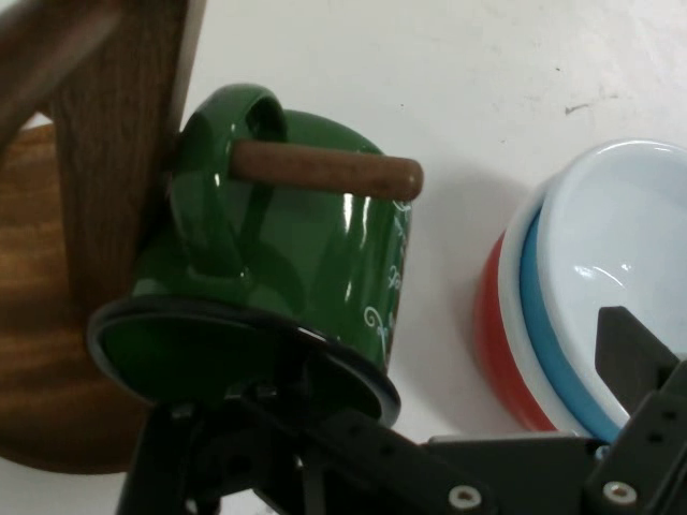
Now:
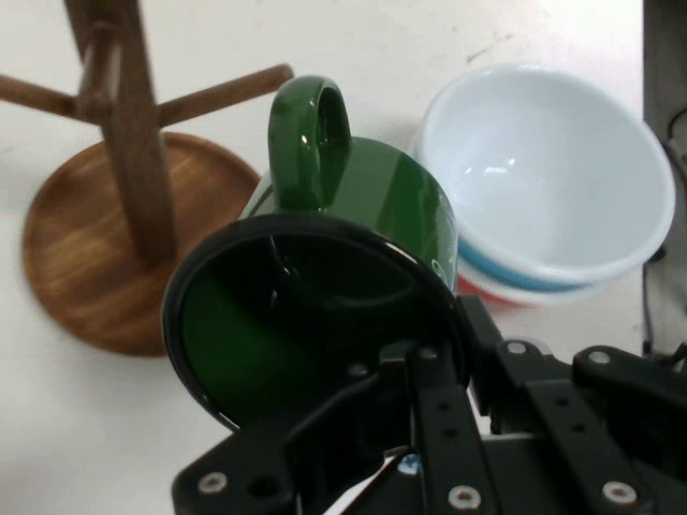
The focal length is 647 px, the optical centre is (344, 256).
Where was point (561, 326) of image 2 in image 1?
hidden
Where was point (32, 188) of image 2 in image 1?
out of view
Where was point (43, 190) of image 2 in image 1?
out of view
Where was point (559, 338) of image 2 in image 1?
hidden
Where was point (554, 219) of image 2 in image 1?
hidden
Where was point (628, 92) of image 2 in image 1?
out of view
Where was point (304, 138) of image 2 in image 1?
moved
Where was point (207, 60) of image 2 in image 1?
[252, 28]
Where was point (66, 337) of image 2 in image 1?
out of view
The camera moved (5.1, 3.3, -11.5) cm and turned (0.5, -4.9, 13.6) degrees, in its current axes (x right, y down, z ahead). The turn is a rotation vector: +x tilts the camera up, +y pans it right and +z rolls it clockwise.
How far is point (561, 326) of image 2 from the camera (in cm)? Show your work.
Same point in image 1: hidden, so can't triangulate
Estimated depth ≈ 42.8 cm
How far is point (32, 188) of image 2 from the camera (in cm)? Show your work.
Same point in image 1: out of view, so can't triangulate
Estimated depth ≈ 38.9 cm
